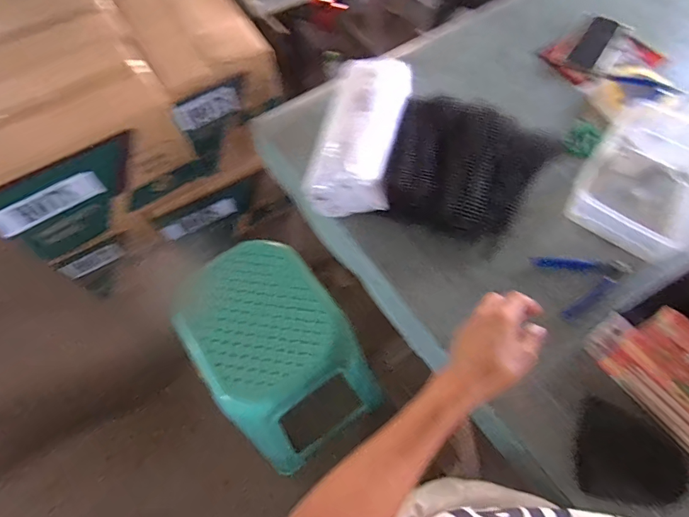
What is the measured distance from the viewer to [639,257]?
573 mm

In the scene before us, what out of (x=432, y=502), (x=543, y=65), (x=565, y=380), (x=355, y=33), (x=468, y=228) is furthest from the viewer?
(x=355, y=33)

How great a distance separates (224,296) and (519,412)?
56.8 cm

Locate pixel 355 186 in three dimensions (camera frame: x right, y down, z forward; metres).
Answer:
(0.015, -0.094, 0.548)

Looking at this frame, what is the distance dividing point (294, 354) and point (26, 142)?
732 mm

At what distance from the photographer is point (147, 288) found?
1394 millimetres

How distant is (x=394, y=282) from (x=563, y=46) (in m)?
0.59

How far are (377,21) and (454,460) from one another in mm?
1883

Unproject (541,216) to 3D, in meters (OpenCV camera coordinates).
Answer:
(0.287, -0.062, 0.605)

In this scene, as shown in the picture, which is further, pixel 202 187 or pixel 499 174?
pixel 202 187

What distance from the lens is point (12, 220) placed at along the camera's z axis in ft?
2.99

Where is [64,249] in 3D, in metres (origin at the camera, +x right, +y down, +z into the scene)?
(-0.718, -0.025, 1.088)

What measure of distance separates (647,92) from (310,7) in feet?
5.12

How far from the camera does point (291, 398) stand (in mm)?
808

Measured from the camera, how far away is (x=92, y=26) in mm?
1069

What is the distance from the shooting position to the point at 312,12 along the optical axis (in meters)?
1.85

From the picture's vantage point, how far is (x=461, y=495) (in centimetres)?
43.6

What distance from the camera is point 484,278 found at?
57.6cm

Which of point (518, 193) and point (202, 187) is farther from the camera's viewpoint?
point (202, 187)

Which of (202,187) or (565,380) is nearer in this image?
(565,380)

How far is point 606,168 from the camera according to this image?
652 millimetres

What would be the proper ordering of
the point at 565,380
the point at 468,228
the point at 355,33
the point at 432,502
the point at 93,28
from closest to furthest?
the point at 432,502 → the point at 565,380 → the point at 468,228 → the point at 93,28 → the point at 355,33

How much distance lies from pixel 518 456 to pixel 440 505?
0.449 feet
